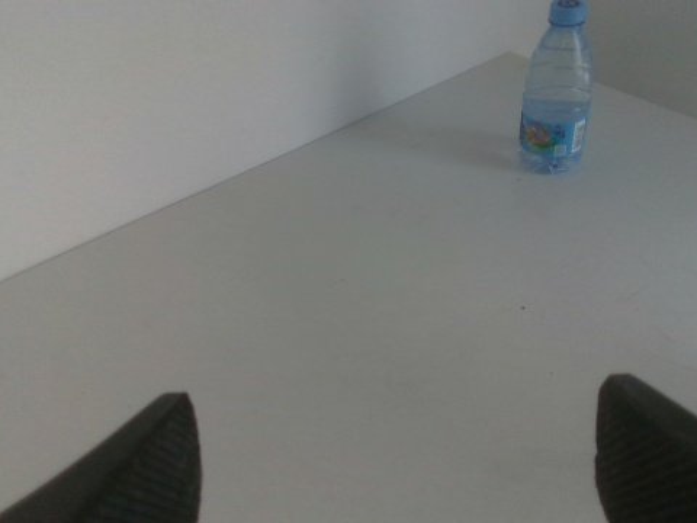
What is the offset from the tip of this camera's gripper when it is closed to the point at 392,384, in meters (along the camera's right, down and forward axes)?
(0.022, 0.057, 0.352)

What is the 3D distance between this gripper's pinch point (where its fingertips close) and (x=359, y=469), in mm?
324

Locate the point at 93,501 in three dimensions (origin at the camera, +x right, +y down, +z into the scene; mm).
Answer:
(-32, 30, 84)

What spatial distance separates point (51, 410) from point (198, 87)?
0.997 ft

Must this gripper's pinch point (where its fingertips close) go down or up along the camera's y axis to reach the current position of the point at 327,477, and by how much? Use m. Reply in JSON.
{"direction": "down", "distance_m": 0.108}

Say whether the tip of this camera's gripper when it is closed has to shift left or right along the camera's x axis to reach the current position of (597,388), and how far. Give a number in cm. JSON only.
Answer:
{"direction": "right", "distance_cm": 16.4}

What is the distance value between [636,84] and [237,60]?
1.769 feet

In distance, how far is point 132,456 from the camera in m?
0.095

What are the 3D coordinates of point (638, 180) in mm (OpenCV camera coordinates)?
(285, -79, 637)

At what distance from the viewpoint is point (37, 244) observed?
23.33 inches

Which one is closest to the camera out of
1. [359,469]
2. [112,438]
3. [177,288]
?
[112,438]

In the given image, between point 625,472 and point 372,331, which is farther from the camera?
point 372,331

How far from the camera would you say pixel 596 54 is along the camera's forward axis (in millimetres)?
890

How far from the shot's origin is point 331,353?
49.7 centimetres

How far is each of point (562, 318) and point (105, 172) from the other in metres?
0.412

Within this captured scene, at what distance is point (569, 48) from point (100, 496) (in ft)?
1.917

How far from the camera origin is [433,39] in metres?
0.777

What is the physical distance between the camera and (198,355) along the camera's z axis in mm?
508

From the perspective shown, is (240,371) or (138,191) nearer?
(240,371)

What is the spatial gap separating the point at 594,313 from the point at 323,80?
1.225 ft

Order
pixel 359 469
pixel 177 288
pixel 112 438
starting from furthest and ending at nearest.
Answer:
pixel 177 288
pixel 359 469
pixel 112 438

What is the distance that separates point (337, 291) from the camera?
1.797 feet

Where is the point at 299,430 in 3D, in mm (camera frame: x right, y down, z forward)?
(-33, 116, 452)

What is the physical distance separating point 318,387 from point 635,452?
386mm

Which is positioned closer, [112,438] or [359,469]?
[112,438]

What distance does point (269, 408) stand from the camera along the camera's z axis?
0.467 metres

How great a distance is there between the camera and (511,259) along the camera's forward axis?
0.560 m
